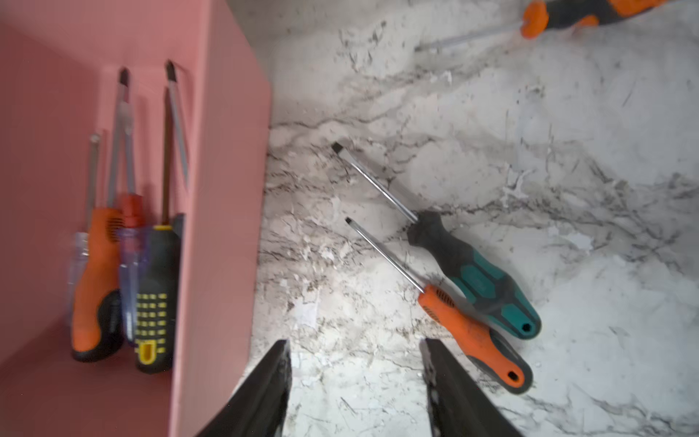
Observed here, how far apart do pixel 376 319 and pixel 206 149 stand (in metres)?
0.15

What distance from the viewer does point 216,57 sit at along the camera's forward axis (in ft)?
0.35

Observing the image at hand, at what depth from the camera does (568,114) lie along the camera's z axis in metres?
0.17

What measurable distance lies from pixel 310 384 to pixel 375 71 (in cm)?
22.6

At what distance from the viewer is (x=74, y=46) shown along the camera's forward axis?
167 millimetres

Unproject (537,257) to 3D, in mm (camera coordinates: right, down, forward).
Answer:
(134, 27, 175)

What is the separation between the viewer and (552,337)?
17.6cm

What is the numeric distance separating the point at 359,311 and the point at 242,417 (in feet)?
0.42

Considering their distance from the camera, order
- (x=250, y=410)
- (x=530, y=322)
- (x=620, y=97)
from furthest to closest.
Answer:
(x=620, y=97)
(x=530, y=322)
(x=250, y=410)

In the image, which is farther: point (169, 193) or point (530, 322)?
point (169, 193)

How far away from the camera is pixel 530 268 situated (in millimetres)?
176

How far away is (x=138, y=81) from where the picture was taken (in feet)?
0.62

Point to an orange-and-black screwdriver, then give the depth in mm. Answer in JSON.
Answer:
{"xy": [472, 335], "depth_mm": 158}

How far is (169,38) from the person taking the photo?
0.508ft

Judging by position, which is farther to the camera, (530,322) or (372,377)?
(372,377)

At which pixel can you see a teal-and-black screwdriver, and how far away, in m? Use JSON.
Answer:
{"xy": [472, 272], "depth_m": 0.153}

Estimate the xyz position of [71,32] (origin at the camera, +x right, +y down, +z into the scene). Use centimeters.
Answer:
(-17.7, -10.9, 15.4)

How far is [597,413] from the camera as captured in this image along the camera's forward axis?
0.572 ft

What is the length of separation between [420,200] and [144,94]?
0.23m
